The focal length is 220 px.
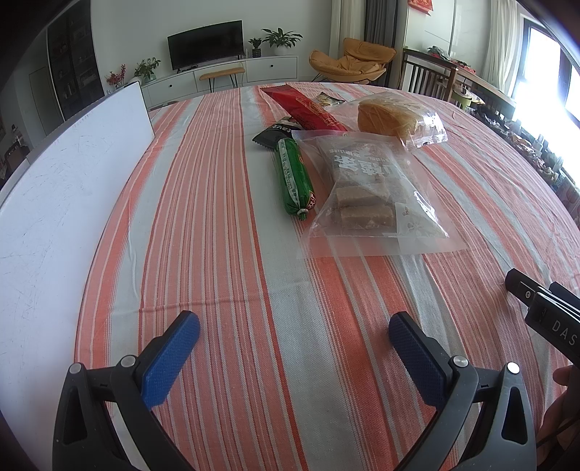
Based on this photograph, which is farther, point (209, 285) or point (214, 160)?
point (214, 160)

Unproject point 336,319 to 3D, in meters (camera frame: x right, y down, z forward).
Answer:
(0.023, 0.037, 0.113)

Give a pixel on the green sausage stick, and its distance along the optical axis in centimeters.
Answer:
[294, 178], 15.1 centimeters

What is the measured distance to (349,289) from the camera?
0.404ft

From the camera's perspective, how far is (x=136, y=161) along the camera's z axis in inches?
8.38

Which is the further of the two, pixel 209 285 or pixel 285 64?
pixel 285 64

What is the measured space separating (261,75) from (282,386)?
2789 mm

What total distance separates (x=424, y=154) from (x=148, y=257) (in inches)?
12.04

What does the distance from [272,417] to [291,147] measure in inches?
7.38

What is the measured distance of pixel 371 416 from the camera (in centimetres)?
8.1

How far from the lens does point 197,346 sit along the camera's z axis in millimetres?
102

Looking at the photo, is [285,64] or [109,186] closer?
[109,186]

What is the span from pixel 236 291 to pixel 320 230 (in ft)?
0.217

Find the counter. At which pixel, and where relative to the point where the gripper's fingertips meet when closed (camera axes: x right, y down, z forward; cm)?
(218, 217), offset (-5.5, -5.7, 2.6)

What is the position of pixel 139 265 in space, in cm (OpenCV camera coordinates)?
(-10.9, 1.1, 13.1)

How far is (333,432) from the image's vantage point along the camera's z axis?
0.078 meters

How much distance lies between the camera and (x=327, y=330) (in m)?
0.109

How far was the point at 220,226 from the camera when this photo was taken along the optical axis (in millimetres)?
151

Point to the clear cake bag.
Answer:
(366, 196)

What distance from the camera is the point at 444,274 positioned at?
0.127 metres
